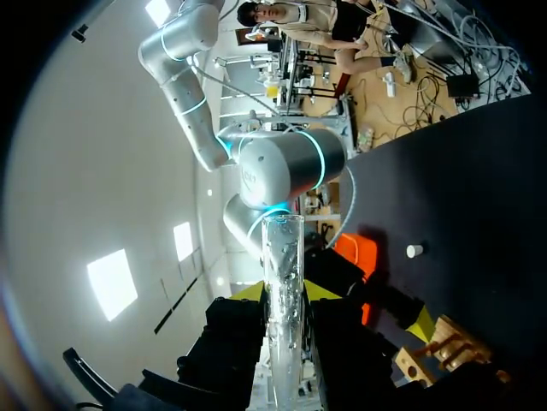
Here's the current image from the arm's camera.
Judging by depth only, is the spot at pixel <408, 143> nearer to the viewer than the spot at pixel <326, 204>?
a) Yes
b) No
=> a
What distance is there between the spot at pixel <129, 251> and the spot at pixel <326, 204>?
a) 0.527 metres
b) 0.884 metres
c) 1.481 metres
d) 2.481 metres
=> d
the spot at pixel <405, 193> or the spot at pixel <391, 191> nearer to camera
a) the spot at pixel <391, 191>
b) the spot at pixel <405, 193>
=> b
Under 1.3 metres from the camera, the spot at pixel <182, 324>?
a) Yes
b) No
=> b
